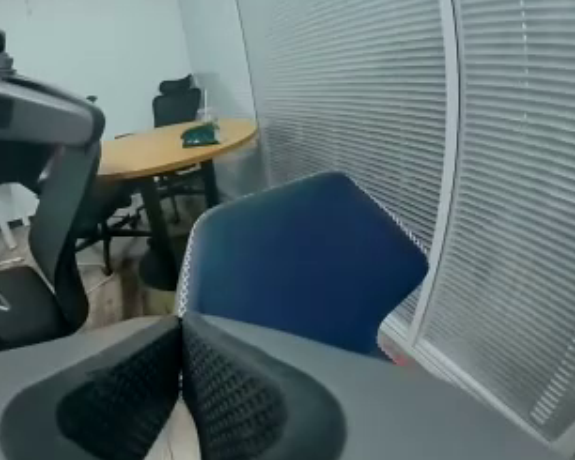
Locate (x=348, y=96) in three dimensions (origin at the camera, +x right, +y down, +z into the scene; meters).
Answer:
(0.235, -0.451, 0.973)

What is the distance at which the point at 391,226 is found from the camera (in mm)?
531

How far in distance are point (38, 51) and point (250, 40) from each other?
1.962 m

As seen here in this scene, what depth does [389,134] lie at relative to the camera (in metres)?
0.905

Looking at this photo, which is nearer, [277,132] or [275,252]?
[275,252]

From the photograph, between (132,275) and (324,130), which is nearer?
(324,130)

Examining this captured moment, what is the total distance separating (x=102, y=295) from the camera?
4.517ft

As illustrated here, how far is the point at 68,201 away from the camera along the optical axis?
2.181 ft

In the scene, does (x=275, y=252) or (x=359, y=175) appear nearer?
(x=275, y=252)

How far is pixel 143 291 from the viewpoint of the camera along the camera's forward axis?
142.6 cm

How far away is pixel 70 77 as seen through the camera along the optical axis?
67.50 inches

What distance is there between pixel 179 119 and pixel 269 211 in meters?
2.163

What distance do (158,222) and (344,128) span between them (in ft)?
2.980

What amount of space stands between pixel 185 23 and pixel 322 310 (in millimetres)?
2448

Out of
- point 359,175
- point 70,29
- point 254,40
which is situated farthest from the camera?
point 70,29

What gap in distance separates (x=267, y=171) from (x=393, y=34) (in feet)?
3.454

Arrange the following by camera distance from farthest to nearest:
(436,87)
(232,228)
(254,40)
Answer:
(254,40) > (436,87) > (232,228)

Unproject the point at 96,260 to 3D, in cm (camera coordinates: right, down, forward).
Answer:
(-125.1, 25.4, 165.2)

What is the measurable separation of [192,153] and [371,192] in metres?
0.663

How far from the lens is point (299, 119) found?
124.3 centimetres

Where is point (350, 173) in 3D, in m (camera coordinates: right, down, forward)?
(0.243, -0.207, 1.120)

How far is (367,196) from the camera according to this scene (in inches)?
20.75

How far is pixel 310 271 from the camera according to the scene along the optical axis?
1.559ft
